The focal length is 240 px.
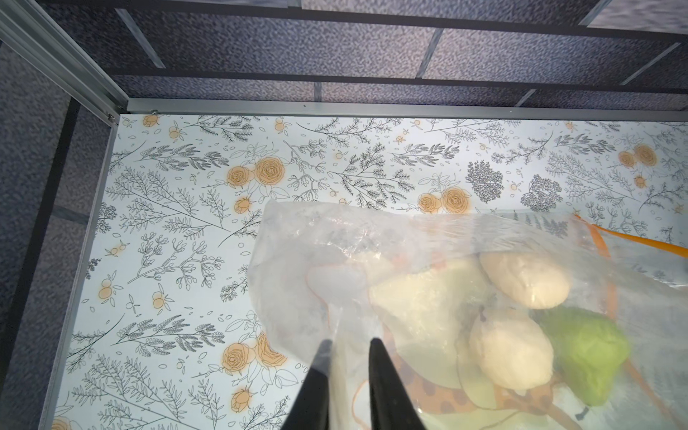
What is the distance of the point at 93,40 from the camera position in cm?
27.9

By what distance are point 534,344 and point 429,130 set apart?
0.283 m

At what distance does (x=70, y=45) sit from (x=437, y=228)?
0.481 meters

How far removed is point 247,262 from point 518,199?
1.277 feet

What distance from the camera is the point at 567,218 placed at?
359 mm

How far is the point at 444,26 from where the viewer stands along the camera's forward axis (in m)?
0.295

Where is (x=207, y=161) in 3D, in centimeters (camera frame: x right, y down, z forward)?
(-18.8, -6.5, 32.3)

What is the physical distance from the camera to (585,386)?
0.762 feet

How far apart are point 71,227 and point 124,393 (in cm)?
20.9

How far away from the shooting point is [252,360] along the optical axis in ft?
0.874

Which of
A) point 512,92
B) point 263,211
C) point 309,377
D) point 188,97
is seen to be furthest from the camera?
point 512,92

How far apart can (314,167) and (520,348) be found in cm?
28.9

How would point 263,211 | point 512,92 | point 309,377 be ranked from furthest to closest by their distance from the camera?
point 512,92 > point 263,211 > point 309,377

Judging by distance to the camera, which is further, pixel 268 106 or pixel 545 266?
pixel 268 106

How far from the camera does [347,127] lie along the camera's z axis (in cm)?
36.1

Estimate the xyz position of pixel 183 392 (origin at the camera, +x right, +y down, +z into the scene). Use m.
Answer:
(-0.172, 0.175, 0.252)

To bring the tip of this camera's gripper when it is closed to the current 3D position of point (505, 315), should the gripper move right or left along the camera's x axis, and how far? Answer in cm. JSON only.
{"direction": "right", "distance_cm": 15.3}

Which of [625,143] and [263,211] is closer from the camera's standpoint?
[263,211]

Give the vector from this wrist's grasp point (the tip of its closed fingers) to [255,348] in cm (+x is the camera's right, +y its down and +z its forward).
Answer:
(-10.3, 9.0, 17.5)

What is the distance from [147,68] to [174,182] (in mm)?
148

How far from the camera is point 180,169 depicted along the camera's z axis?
1.037 feet

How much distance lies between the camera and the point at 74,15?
253 millimetres

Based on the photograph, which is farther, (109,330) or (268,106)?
(268,106)

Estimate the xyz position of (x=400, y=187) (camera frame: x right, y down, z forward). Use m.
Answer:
(0.075, -0.035, 0.344)

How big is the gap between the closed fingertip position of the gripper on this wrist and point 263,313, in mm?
215

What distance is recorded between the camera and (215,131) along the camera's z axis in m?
0.336

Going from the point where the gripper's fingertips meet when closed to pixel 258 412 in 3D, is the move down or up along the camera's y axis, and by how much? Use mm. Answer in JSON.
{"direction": "down", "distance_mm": 146}
